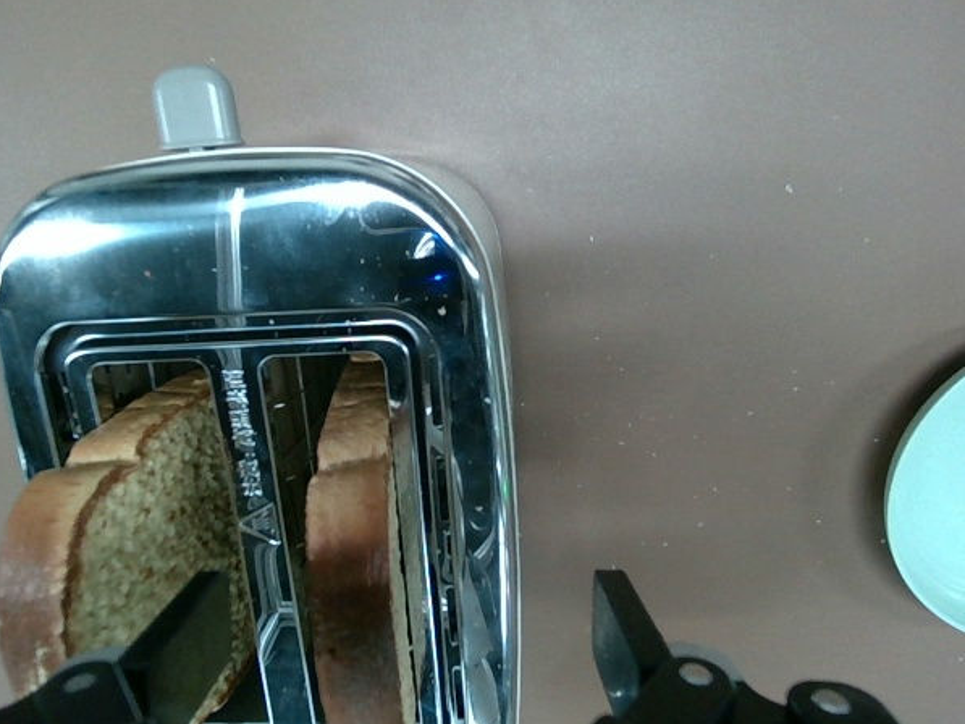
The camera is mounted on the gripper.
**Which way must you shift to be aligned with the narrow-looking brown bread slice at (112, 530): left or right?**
Looks like left.

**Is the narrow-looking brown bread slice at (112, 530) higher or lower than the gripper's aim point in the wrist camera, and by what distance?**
Roughly 1.3 cm up.

